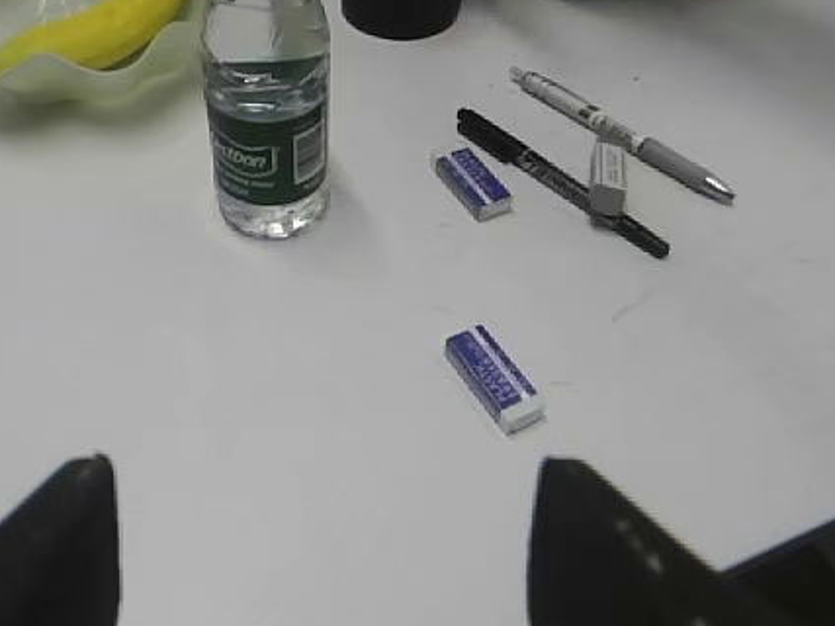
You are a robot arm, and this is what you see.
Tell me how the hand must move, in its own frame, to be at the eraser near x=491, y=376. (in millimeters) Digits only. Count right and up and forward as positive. (80, -121, 272)
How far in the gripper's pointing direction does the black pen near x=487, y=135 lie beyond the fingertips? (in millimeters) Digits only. 420
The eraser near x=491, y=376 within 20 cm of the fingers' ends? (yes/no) no
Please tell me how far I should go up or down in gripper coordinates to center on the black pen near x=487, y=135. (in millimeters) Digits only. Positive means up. -49
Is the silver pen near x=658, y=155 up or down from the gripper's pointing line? down
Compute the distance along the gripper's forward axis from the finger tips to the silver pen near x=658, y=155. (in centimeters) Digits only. 40.4
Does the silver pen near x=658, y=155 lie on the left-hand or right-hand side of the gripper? right
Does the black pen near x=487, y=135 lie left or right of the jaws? right
